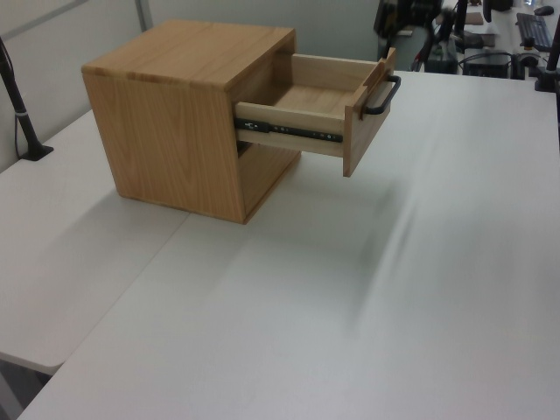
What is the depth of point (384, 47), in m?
1.00
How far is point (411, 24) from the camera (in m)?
0.97
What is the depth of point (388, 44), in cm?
99.1
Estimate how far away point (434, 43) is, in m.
1.00
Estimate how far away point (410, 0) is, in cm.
94.5
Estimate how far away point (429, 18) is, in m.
0.96
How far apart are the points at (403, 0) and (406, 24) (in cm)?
4.3
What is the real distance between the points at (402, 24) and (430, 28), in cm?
5.6
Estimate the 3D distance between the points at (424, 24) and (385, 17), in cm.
7.8
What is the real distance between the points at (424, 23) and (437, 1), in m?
0.05
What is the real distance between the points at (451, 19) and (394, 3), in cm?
11.4
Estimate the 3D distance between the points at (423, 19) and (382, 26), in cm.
7.4
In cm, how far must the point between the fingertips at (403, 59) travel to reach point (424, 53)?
4.0
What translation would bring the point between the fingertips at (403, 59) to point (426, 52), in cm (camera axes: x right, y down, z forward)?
4.0, -0.9, -1.4
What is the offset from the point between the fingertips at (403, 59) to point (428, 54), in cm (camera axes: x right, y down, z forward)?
4.4, -0.6, -1.3
